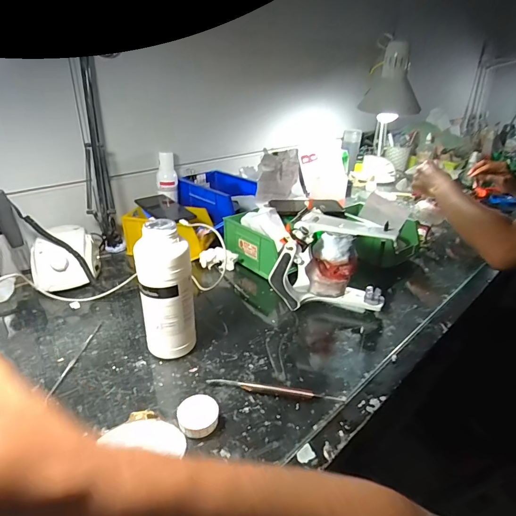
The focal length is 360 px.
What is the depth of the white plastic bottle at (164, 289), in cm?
47.7
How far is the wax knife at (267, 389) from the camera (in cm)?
45.1
